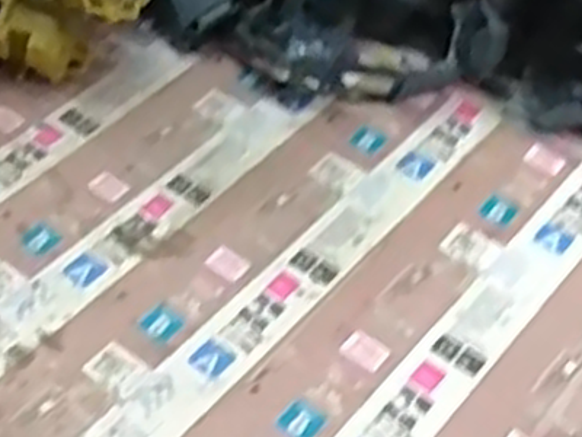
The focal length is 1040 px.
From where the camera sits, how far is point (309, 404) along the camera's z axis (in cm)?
52.5

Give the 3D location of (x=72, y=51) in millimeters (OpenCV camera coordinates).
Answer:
(-146, -111, 693)

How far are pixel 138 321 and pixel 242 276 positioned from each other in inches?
2.51

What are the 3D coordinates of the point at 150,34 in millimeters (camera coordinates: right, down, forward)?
(-99, -130, 737)

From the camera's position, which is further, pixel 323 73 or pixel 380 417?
pixel 323 73

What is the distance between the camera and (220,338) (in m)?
0.552

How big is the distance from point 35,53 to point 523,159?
0.317 m

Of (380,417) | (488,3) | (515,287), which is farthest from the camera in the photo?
(488,3)

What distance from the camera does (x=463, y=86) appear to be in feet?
2.291

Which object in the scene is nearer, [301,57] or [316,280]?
[316,280]

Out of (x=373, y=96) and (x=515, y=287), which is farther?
(x=373, y=96)

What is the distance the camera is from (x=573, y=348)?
55.1 centimetres

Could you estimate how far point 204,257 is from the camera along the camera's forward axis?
0.592m

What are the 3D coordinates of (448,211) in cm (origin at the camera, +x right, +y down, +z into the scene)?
(9.3, -0.4, 61.9)

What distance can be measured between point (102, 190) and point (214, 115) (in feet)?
0.311

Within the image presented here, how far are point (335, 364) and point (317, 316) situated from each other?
0.108 feet

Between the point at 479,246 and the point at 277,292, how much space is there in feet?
0.394

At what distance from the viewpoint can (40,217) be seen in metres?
0.611

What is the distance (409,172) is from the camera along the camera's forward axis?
25.33 inches

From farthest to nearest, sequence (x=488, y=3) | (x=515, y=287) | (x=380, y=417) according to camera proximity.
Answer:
(x=488, y=3) → (x=515, y=287) → (x=380, y=417)

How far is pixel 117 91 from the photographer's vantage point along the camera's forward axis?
0.692m

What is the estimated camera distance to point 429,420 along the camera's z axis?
52.0 cm

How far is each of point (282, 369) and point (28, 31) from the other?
0.286 meters
